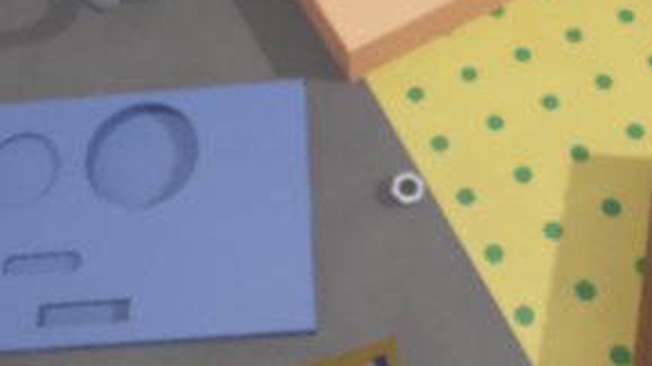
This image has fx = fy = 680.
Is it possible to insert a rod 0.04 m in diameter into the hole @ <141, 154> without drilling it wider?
Yes.

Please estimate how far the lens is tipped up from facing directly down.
21°.

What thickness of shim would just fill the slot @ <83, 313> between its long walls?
0.01 m.

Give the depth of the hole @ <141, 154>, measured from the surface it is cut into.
0.01 m.

